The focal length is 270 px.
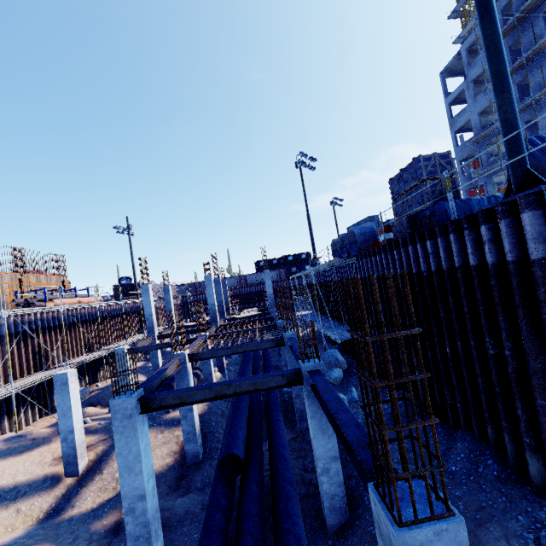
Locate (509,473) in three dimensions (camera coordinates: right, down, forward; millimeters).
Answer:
(5552, 4692, 6402)

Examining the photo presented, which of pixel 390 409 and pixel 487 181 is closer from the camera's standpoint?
pixel 390 409

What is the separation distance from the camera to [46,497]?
10.6 m

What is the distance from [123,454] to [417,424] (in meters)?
7.51

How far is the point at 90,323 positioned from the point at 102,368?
4.24 meters

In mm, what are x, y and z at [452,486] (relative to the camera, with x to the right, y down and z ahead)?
(4438, 5281, 6746)

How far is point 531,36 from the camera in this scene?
25.8 meters

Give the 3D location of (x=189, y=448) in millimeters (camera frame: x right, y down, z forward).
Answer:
(-3580, 7546, 11750)

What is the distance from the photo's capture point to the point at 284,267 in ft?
180

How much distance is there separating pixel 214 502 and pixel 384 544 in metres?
5.70

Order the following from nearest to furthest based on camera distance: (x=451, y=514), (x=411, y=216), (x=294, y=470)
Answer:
(x=451, y=514) → (x=294, y=470) → (x=411, y=216)

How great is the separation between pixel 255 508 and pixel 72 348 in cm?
2055

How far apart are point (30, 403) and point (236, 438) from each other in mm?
16021

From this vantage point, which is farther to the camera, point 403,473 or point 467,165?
point 467,165

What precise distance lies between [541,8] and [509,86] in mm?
33212

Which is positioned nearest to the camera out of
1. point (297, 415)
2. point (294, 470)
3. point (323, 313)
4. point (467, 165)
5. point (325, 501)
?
point (325, 501)

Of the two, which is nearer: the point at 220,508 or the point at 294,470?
the point at 220,508

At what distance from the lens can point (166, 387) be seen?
683 inches

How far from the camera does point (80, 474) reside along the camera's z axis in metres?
11.5

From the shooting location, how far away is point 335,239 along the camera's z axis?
1898cm

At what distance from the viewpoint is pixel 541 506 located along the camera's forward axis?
221 inches

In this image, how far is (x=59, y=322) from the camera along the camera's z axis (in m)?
19.8

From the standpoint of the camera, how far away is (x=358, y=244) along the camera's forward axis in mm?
15086
